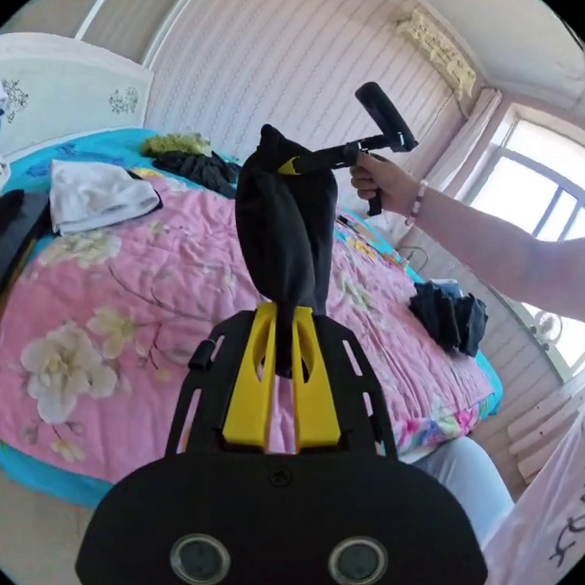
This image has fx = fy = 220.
Prompt: Does the camera see the spot at (462, 275) from a shorter distance than the spot at (193, 197)?
Response: Nope.

Prompt: Estimate depth: the spot at (406, 362).
Response: Approx. 0.679 m.

Prompt: I'd like the distance from the camera to the spot at (371, 341).
Response: Approx. 0.673 m.

Prompt: Estimate how far from the lens the spot at (273, 104) is.
Response: Approx. 1.830 m.

